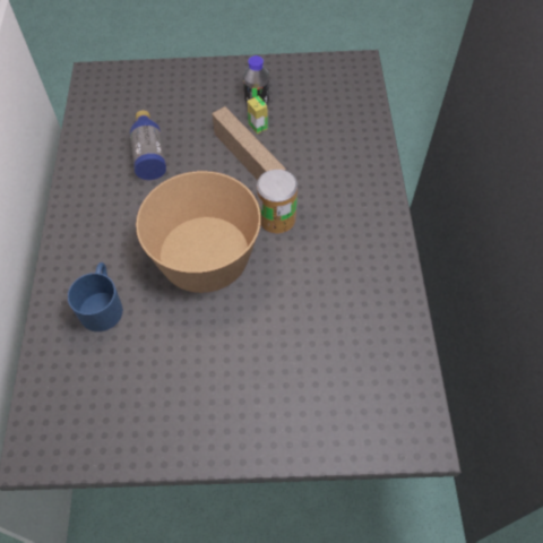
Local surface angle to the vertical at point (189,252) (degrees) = 90
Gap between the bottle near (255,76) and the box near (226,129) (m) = 0.07
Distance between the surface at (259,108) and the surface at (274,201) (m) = 0.28
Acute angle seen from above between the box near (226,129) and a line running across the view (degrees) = 54
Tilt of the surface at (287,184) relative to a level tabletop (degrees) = 1
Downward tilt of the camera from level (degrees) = 59
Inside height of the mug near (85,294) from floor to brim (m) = 0.07
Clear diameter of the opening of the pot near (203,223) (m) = 0.21
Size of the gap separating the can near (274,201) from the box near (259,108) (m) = 0.19
